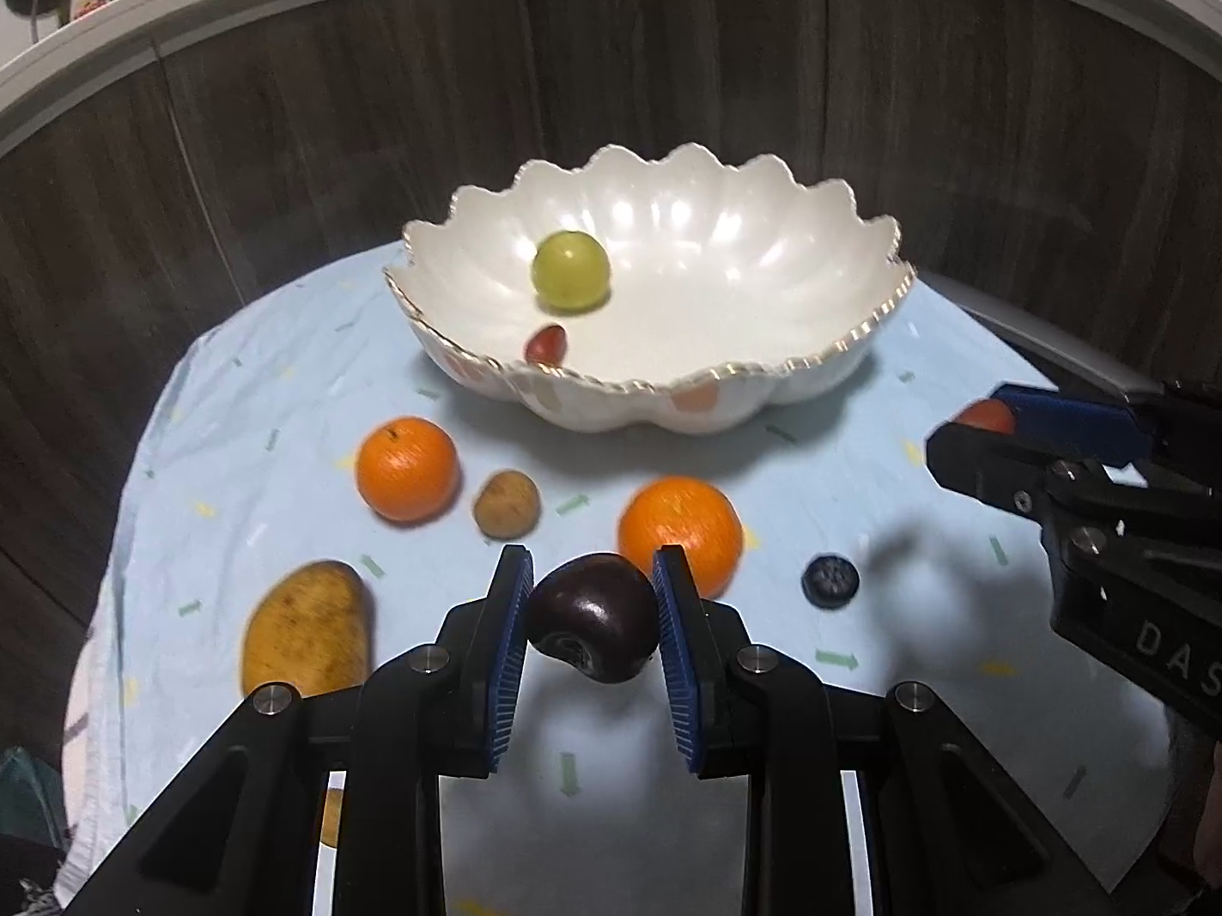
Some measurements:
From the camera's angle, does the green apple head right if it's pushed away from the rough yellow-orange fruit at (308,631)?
Yes.

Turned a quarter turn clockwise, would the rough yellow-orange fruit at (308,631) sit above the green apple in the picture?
Yes.

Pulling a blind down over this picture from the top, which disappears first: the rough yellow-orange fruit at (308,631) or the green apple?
The green apple.

